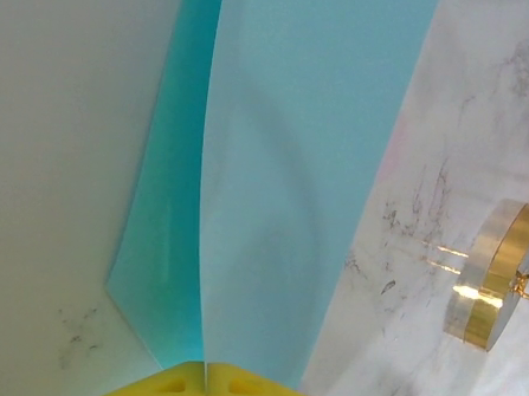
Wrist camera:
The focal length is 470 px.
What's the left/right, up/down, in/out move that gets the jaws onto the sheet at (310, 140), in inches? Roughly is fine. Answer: 1 inch right, 1 inch up and 2 inches forward to reach the sheet at (310, 140).
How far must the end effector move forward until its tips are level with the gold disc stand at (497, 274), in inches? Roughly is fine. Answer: 11 inches from the fingertips.
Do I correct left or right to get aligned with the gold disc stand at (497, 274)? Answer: Should be right.
